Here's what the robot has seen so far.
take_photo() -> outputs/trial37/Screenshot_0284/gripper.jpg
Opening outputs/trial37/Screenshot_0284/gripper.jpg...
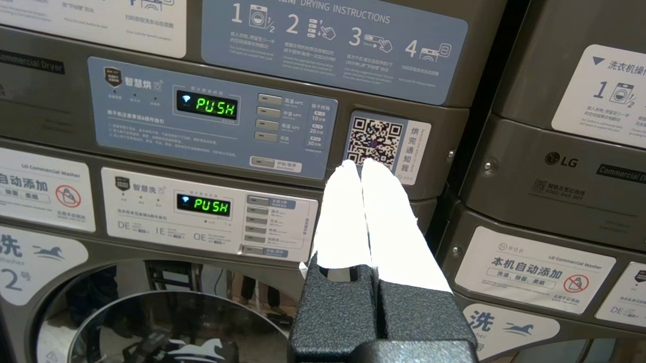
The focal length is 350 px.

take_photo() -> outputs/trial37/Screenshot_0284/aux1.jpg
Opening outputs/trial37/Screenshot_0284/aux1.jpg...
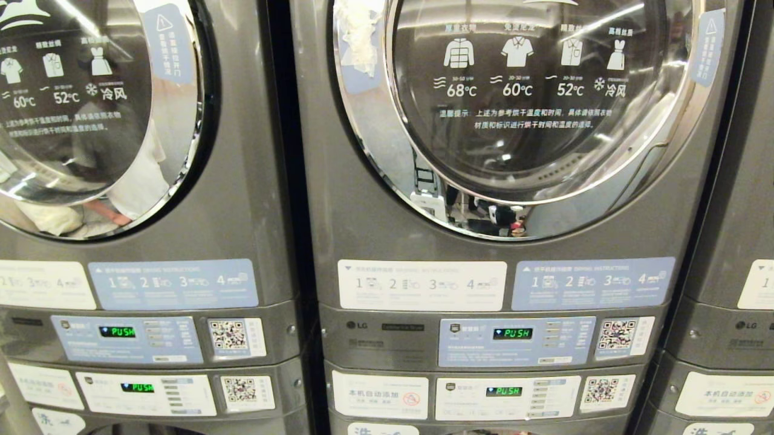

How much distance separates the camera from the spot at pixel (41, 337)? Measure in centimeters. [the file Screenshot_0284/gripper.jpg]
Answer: 60 centimetres
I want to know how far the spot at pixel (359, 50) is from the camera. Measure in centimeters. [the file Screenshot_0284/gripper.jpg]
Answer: 39 centimetres
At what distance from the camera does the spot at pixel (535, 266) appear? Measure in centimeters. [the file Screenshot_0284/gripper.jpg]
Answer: 49 centimetres
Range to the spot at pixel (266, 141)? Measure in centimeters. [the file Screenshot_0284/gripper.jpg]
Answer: 43 centimetres
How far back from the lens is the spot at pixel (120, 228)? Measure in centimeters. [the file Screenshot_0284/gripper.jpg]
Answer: 49 centimetres
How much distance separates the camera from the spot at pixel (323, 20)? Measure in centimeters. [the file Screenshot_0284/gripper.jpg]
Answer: 38 centimetres
